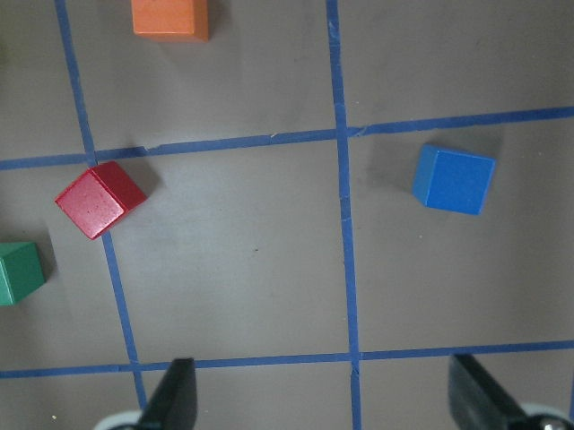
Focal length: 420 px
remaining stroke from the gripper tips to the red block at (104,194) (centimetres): 21.3
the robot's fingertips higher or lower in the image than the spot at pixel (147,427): higher
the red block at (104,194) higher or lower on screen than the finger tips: higher
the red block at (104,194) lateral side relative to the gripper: left
